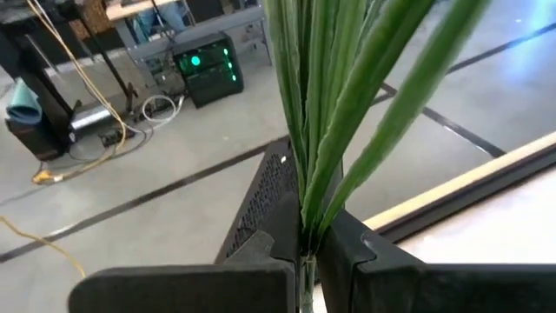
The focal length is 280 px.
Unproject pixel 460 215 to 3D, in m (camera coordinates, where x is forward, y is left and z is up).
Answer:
(0.334, -0.216, -0.067)

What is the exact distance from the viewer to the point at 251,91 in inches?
98.62

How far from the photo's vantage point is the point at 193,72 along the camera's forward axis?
2326 millimetres

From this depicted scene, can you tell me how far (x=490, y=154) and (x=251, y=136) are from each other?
1.425m

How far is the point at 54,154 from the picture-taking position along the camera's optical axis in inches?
90.38

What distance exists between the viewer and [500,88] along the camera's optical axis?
1818 millimetres

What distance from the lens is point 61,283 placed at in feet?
4.662

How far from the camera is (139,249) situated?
58.27 inches

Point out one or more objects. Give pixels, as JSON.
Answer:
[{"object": "stems", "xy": [326, 130]}]

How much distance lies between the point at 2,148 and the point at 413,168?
11.762 feet

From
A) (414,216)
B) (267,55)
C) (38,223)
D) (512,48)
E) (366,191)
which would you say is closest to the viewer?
(414,216)

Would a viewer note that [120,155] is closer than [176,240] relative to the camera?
No

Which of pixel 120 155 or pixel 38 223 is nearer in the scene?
pixel 38 223

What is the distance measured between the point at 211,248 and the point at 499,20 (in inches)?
122.09

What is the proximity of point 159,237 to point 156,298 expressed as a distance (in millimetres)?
1653

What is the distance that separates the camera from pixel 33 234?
173.5 cm

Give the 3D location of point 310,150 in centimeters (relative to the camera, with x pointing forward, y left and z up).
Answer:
(9.4, -1.0, 0.3)

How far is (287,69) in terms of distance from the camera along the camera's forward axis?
3.53 inches
